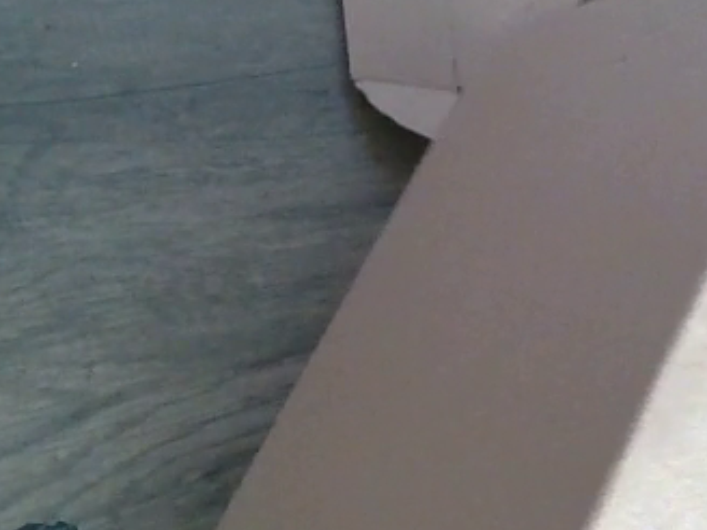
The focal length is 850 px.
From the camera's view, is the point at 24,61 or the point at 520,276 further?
the point at 24,61

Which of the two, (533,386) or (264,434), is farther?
(264,434)

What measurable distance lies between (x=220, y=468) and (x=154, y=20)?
0.690 ft

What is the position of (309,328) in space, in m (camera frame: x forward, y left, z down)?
(0.387, 0.019, 0.029)

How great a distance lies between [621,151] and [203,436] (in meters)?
0.216

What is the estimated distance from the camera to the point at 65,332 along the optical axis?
35.9cm

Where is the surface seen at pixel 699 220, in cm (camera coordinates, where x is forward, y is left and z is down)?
(18.3, -7.8, -1.0)

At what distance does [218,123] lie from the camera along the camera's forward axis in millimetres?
406

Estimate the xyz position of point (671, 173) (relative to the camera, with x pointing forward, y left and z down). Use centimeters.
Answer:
(20.1, -7.9, -2.3)

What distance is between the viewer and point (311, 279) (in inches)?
15.55

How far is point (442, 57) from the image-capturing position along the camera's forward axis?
0.448 meters

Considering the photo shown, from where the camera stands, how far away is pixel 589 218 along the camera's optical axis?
222mm

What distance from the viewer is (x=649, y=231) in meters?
0.196

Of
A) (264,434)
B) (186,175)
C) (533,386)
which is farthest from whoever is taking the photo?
(186,175)

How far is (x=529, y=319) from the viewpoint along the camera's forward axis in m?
0.219

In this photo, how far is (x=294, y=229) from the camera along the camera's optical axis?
40.0 cm

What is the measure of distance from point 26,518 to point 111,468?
33 mm

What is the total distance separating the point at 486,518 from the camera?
18.9 centimetres

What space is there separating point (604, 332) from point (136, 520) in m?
0.225

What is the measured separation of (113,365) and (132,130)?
106mm

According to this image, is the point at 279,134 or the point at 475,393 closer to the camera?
the point at 475,393

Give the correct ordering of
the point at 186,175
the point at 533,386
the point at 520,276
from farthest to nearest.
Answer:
1. the point at 186,175
2. the point at 520,276
3. the point at 533,386

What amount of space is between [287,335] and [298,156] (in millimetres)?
88
